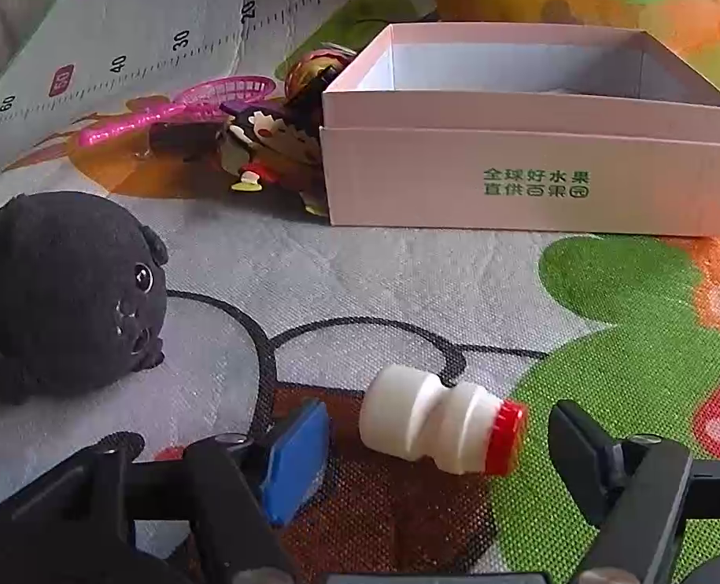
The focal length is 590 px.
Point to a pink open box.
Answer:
530,134
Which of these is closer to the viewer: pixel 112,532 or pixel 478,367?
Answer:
Pixel 112,532.
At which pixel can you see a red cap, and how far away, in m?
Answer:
505,438, 0.130 m
